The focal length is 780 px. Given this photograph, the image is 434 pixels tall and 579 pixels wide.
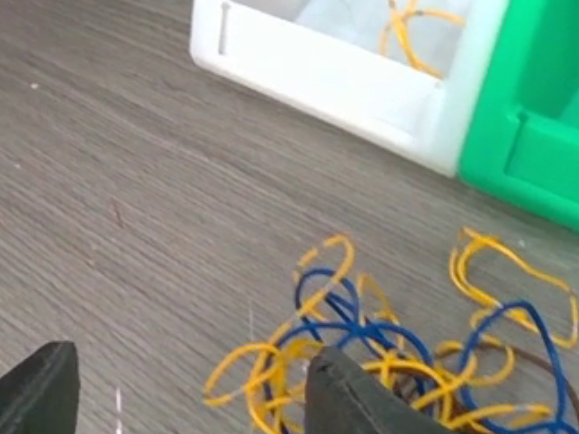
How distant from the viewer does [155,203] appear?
0.326 m

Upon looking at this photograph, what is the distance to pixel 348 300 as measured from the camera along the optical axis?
0.283 meters

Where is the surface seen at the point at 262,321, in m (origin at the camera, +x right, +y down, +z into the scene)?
(-0.011, 0.039, 0.289)

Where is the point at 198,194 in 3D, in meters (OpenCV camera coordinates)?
(-0.039, -0.009, 0.322)

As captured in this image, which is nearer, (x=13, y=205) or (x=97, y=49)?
(x=13, y=205)

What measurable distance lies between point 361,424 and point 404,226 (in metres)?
0.193

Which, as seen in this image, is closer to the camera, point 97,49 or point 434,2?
point 434,2

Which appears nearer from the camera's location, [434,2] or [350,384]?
[350,384]

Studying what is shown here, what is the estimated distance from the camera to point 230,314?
0.293m

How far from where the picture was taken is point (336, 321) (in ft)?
0.916

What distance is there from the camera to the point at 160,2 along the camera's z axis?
38.0 cm

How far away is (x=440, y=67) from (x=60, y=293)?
17.9cm

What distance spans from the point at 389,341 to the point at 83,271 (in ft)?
0.437

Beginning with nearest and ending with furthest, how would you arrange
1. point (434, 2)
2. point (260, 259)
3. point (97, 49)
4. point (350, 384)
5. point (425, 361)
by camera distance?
point (350, 384) < point (425, 361) < point (260, 259) < point (434, 2) < point (97, 49)

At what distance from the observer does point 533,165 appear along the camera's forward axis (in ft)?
0.810

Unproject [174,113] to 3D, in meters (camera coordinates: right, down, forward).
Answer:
(-0.052, -0.045, 0.346)

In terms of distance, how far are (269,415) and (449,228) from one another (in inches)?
3.63

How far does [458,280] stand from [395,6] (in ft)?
0.408

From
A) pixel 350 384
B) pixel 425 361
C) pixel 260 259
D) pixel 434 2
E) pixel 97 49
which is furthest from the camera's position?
pixel 97 49

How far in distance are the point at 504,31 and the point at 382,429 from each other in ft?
0.547

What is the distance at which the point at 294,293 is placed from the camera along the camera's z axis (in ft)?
0.953

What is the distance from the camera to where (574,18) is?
0.254 meters

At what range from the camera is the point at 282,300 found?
29.0 cm
